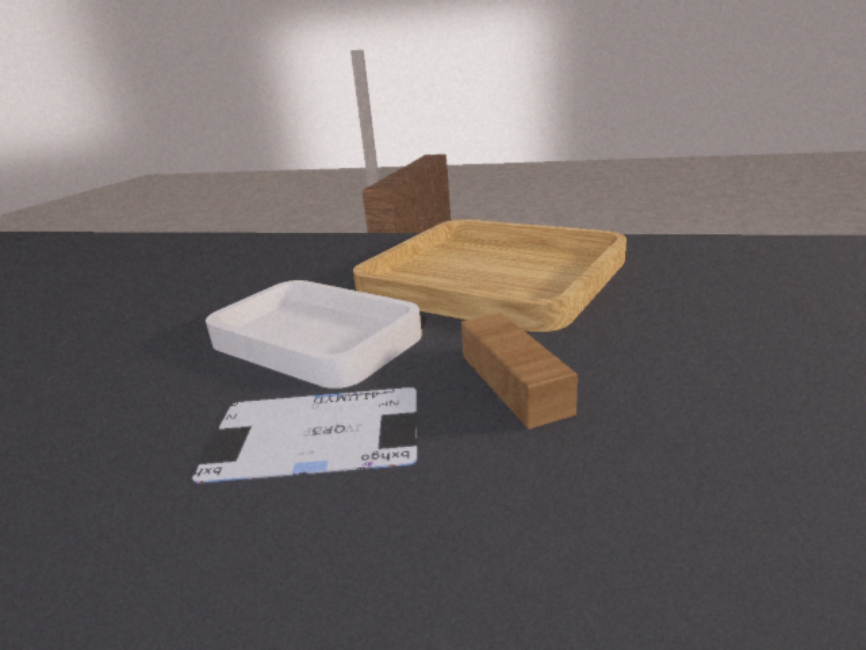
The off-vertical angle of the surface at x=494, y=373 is 0°.
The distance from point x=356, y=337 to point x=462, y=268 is 11.7cm.
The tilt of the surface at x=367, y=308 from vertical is 0°.
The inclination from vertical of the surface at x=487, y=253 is 90°.
